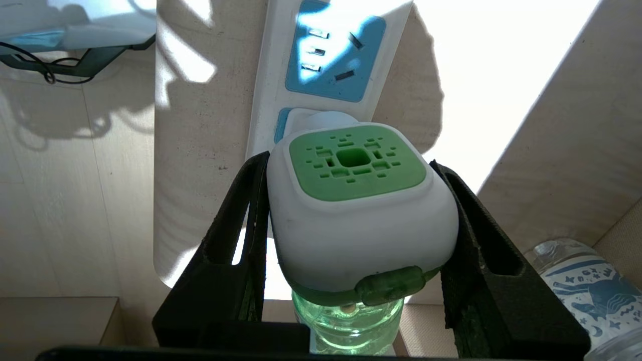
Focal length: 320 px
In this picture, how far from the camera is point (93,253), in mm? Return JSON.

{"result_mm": 1186}

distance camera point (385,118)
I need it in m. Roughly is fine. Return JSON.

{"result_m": 0.18}

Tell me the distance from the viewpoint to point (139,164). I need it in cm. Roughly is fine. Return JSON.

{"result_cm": 102}

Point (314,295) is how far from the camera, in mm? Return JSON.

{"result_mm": 85}

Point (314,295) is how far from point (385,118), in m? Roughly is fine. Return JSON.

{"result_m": 0.12}

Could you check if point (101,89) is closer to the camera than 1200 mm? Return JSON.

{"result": true}

